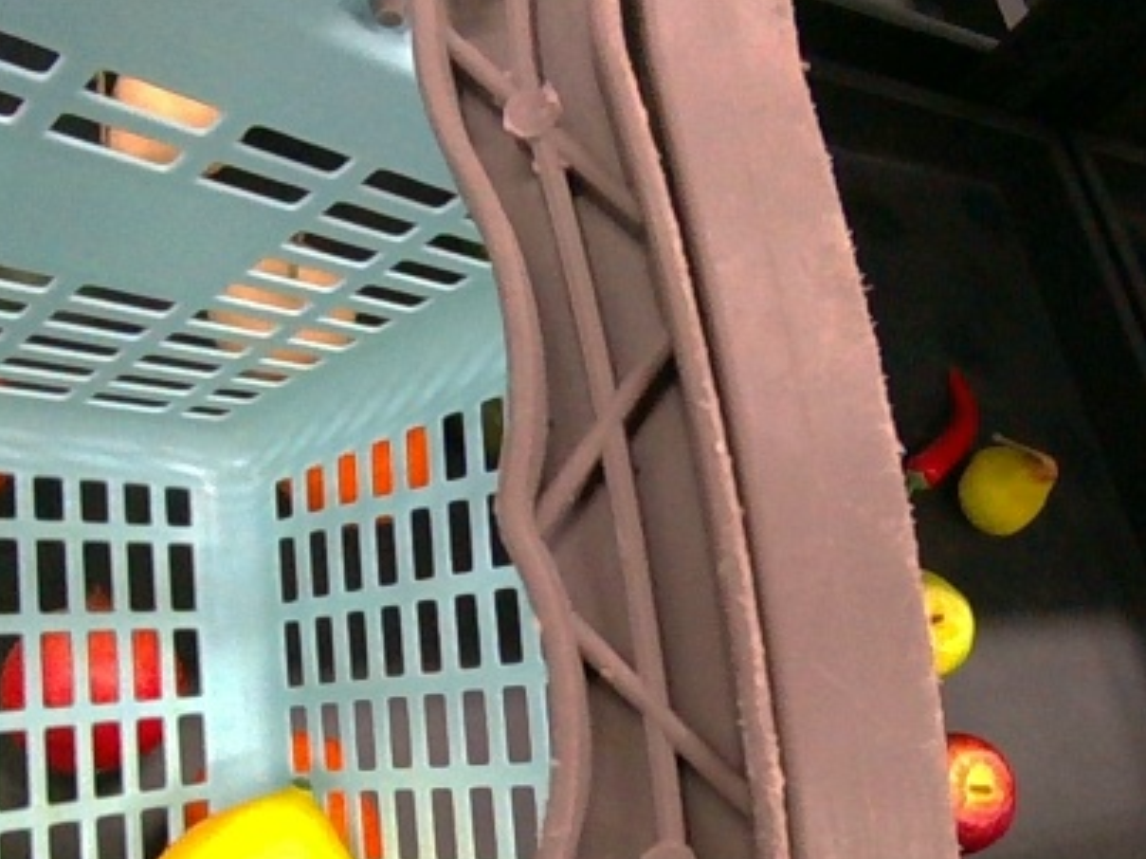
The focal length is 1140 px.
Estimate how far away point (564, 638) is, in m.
0.074
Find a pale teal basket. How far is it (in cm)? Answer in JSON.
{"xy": [194, 351], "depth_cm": 29.0}
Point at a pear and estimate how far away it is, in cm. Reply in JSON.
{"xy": [1005, 487], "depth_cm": 91.3}
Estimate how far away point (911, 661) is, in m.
0.072
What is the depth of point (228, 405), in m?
0.333
